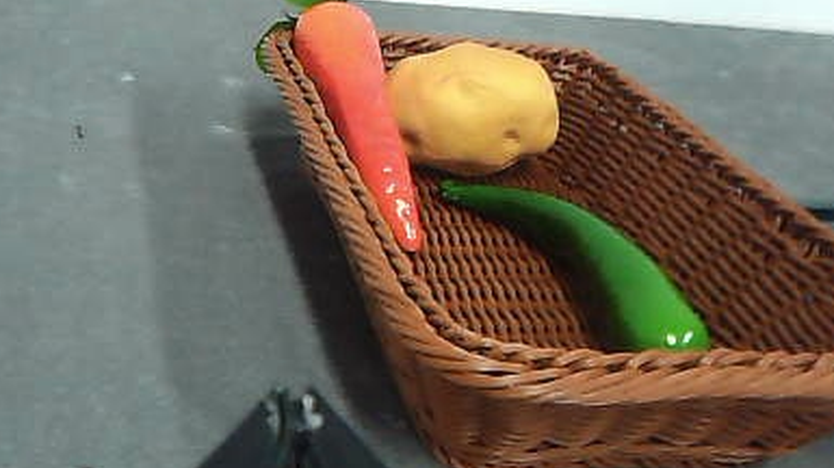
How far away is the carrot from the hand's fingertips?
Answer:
About 34.4cm
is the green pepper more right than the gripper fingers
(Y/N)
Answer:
Y
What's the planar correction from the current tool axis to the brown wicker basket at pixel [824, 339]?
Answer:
Right by 19.2cm, down by 9.3cm
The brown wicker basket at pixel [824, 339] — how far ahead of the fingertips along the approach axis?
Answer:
About 20.5cm
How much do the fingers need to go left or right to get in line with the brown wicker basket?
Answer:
Right by 19.2cm
